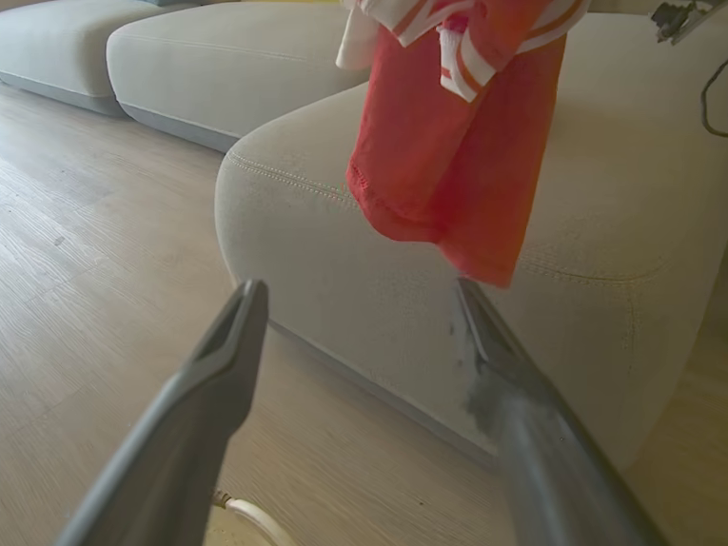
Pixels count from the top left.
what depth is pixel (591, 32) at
86.8cm
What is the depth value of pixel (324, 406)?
69.4cm
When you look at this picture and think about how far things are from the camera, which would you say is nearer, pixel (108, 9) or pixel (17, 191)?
Pixel (17, 191)
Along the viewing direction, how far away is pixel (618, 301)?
36.3cm
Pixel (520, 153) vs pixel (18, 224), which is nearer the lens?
Pixel (520, 153)
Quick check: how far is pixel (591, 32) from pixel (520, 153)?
82.5cm
